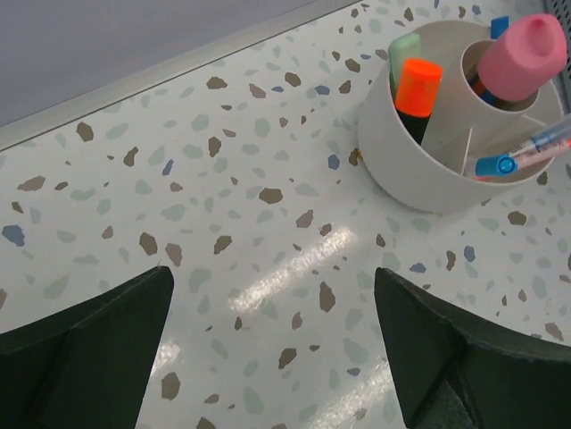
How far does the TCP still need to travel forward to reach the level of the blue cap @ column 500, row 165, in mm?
About 105 mm.

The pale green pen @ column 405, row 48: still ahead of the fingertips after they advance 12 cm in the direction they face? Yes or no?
Yes.

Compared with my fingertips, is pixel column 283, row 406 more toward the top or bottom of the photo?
Bottom.

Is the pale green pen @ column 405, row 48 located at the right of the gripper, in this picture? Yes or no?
Yes.

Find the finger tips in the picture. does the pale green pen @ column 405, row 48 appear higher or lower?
Higher.

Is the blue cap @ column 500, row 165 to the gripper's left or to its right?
Right.

